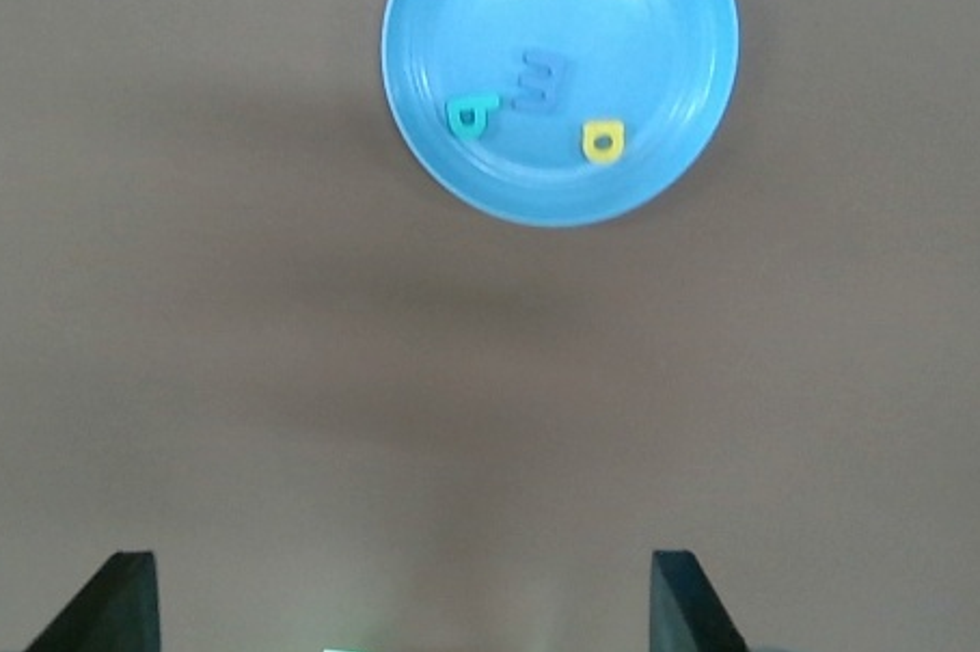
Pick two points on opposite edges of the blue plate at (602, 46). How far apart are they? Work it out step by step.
Actual size ≈ 19.7 cm
Endpoints: (380, 46), (739, 46)
Apparent size = 739 - 380 = 359 px
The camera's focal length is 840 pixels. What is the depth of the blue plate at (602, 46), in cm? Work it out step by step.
Depth = focal length × actual size / apparent size = 840 × 19.7 / 359 = 46.1 cm
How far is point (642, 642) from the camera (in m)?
0.643
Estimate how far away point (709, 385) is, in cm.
56.2
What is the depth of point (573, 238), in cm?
52.7
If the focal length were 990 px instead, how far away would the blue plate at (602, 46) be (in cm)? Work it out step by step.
Depth = focal length × actual size / apparent size = 990 × 19.7 / 359 = 54.3 cm
